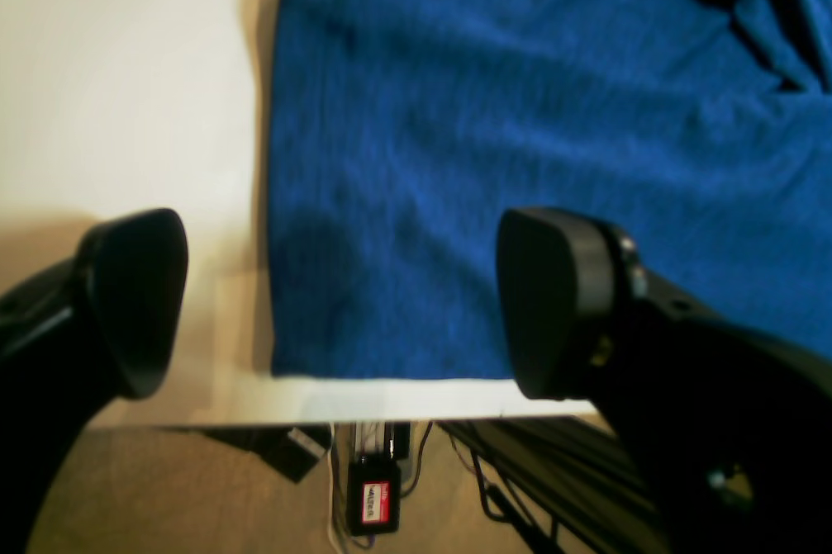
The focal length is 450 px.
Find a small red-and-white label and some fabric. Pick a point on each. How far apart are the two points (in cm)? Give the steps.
Small red-and-white label: pixel (377, 489), depth ≈ 84.9 cm
Fabric: pixel (634, 92), depth ≈ 17.3 cm
Difference in the image plane ≈ 50.1 cm
Depth difference = 84.9 − 17.3 = 67.6 cm
Distance = √(difference in the image plane² + depth difference²) = √(50.1² + 67.6²) = 84.1 cm
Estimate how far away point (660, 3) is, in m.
0.187
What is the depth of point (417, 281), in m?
0.158
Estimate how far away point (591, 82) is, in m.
0.167
